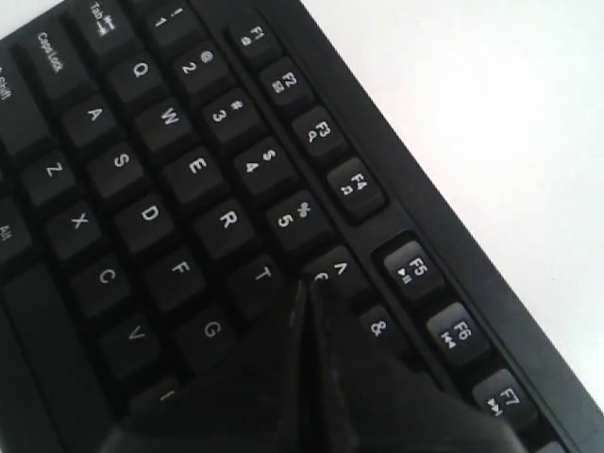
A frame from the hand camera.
In the end effector's own frame, reaching the keyboard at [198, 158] takes a move of 0.031 metres to the left, 0.039 metres up and 0.033 metres forward.
